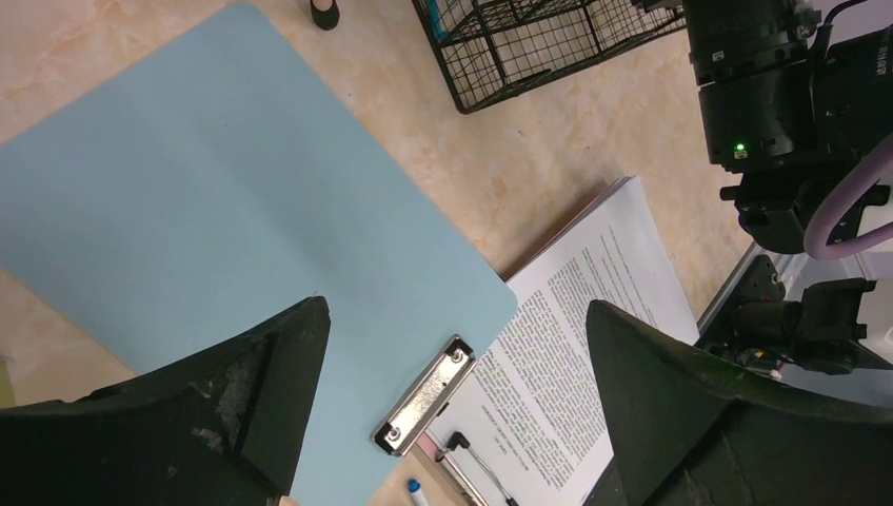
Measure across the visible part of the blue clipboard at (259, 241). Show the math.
Physical span ≈ 27.9 cm
Edge pixels: (80, 99), (422, 370)
Span in pixels = √((422 - 80)² + (370 - 99)²) = 436 px
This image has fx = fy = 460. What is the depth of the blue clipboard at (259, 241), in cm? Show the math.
Depth = focal length × physical span / span in pixels = 460 × 27.9 / 436 = 29.4 cm
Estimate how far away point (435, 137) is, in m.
0.378
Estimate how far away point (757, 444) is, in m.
0.064
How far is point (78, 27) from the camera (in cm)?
27.0
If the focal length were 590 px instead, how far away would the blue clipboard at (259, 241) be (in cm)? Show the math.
Depth = focal length × physical span / span in pixels = 590 × 27.9 / 436 = 37.8 cm
